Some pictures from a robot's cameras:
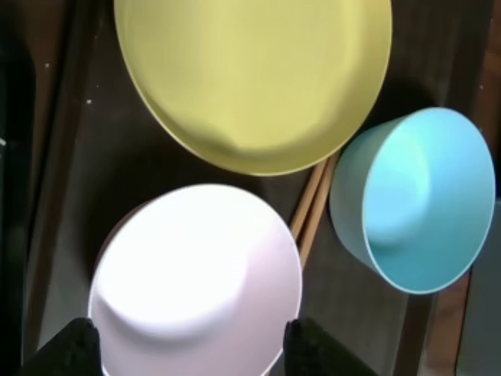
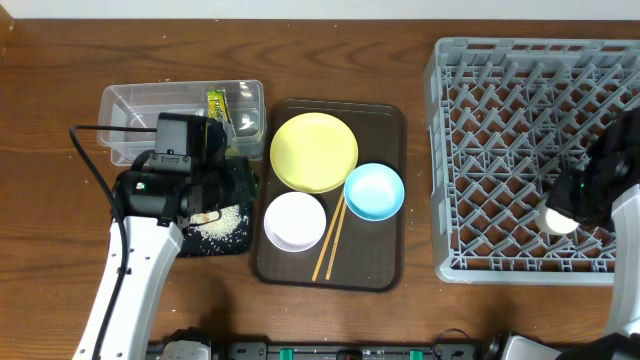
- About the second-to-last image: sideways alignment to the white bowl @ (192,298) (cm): right 0.3
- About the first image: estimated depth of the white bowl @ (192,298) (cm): 28.6
